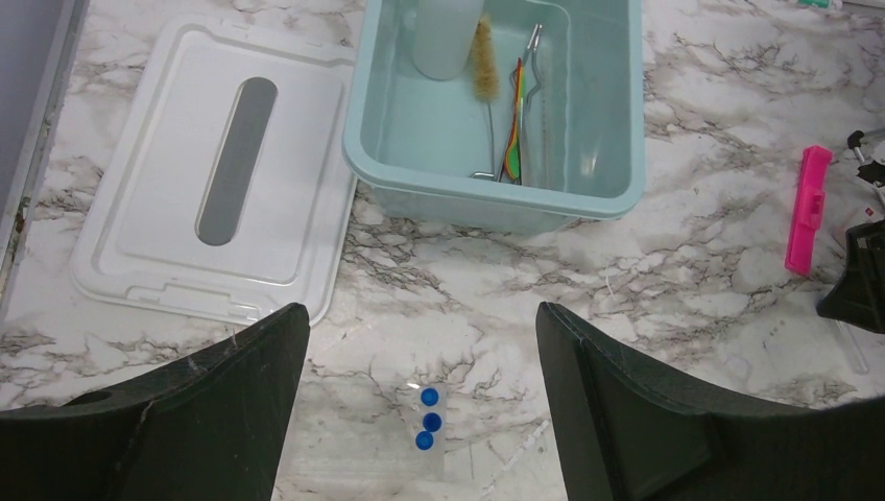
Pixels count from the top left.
If you trim the photo inward from its left edge, which gets cut off first, the blue cap at 425,437 or the white lid?
Answer: the white lid
To push the blue cap at 425,437 toward the white lid, which side of the blue cap at 425,437 does my hand go on, left or right, from the camera's view?
Answer: right
With y measured downward from the top of the image, whose center has the lower y number, the white lid or the blue cap at 425,437?
Answer: the white lid
